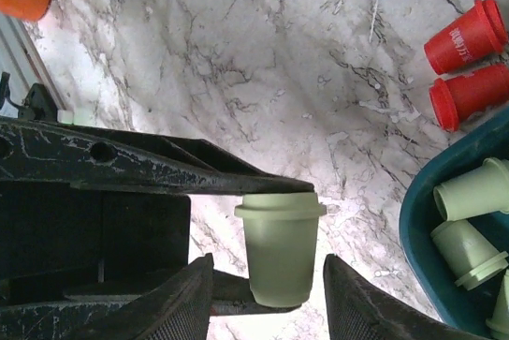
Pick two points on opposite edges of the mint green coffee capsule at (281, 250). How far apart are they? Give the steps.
True span ≈ 4.4 cm
Opposite edges: (279, 194), (283, 307)
Apparent span = √((283 - 279)² + (307 - 194)²) = 113 px
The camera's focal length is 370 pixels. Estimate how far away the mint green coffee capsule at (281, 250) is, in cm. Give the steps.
Distance from the camera = focal length × true span / apparent span = 370 × 4.4 / 113 = 14.4 cm
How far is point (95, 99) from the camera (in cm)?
44.3
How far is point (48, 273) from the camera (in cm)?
16.1
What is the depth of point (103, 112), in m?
0.438
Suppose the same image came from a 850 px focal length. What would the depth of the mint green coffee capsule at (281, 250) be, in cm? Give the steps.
Distance from the camera = focal length × true span / apparent span = 850 × 4.4 / 113 = 33.1 cm
